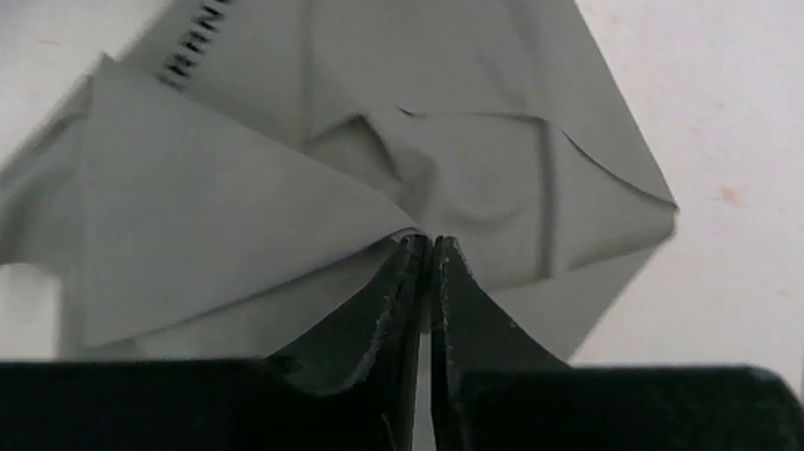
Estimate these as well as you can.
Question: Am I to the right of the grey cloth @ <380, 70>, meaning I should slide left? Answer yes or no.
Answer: yes

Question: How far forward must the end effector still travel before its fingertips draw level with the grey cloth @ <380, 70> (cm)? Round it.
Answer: roughly 7 centimeters

